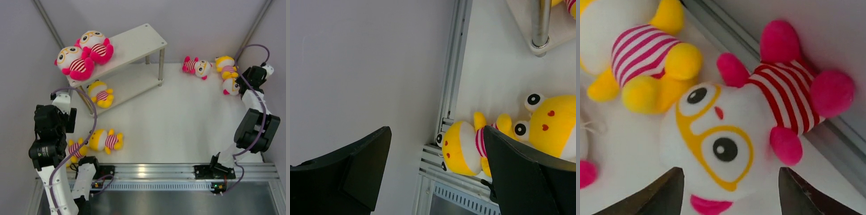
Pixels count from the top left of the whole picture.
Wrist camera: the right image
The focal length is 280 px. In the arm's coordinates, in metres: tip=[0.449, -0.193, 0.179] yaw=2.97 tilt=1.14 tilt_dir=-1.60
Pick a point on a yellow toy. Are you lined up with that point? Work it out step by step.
Yellow toy: at (625, 42)
Spot straight below the gripper: (765, 186)
Offset right in the image ≈ -0.135 m
Offset up in the image ≈ 0.142 m
Image right, in the arm's axes = (cos(yaw), sin(yaw)) = (cos(2.97), sin(2.97)) = (-0.985, 0.171)
Image up, in the arm's axes = (-sin(yaw), cos(yaw)) = (-0.171, -0.985)
Move = offset right × image right + offset up × image up = -0.135 × (-0.985, 0.171) + 0.142 × (-0.171, -0.985) = (0.109, -0.163) m
New position = tip + move = (0.449, -0.193) + (0.109, -0.163) = (0.558, -0.356) m
Distance to move = √(0.109² + (-0.163)²) = 0.196 m
Lined up (within 0.02 m)? 0.196 ≥ 0.02, so no
